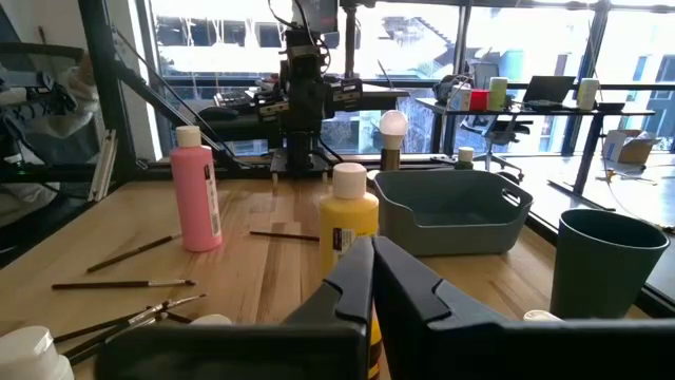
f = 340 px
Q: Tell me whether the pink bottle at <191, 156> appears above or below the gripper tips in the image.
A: above
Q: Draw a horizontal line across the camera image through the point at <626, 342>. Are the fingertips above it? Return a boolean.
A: true
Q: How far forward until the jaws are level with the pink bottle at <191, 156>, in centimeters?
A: 30.5 cm
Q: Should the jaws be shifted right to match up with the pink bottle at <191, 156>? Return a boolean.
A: false
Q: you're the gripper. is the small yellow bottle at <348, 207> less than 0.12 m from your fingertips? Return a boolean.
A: false
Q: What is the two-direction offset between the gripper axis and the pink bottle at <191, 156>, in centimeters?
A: left by 19.7 cm / down by 5.3 cm
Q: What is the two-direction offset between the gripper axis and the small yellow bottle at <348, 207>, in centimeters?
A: left by 0.8 cm / down by 5.2 cm
